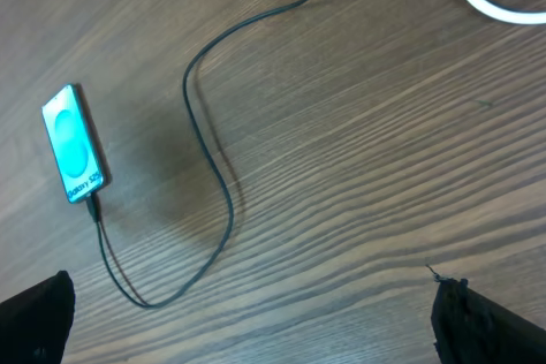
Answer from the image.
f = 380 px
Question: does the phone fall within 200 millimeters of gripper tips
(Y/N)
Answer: N

